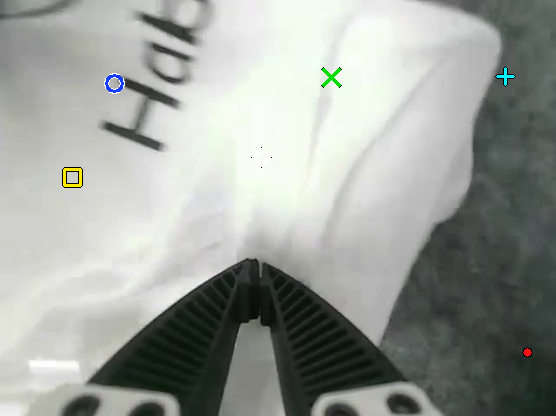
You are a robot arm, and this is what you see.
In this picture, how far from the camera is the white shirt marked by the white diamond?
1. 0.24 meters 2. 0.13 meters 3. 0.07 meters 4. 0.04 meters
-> 2
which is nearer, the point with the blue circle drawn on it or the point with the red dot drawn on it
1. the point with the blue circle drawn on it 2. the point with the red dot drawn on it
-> 1
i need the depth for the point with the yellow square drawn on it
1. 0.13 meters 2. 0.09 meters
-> 1
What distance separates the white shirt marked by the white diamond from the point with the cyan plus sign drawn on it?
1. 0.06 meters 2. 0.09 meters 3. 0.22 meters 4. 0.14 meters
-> 2
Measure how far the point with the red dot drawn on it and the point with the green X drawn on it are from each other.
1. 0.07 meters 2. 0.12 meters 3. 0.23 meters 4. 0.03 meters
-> 2
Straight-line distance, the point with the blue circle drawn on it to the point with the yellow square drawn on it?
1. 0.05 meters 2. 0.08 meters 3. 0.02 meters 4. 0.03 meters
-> 4
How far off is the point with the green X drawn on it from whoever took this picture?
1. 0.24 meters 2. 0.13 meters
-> 2
